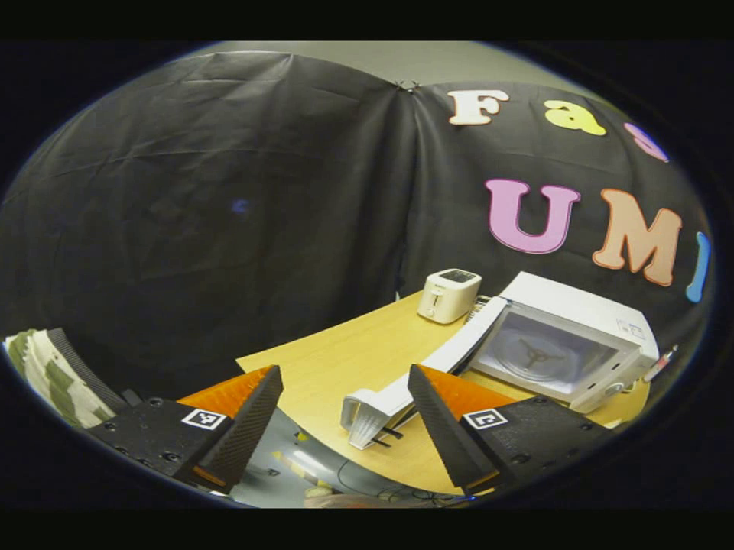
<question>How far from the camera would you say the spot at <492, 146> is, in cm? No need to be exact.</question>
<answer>69cm</answer>
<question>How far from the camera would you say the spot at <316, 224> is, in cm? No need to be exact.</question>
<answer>70cm</answer>
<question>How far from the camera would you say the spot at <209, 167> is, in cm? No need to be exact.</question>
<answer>44cm</answer>
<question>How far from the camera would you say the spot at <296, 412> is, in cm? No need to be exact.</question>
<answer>37cm</answer>
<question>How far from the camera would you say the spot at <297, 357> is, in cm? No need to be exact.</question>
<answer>53cm</answer>
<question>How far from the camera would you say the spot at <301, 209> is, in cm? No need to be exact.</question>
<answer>65cm</answer>
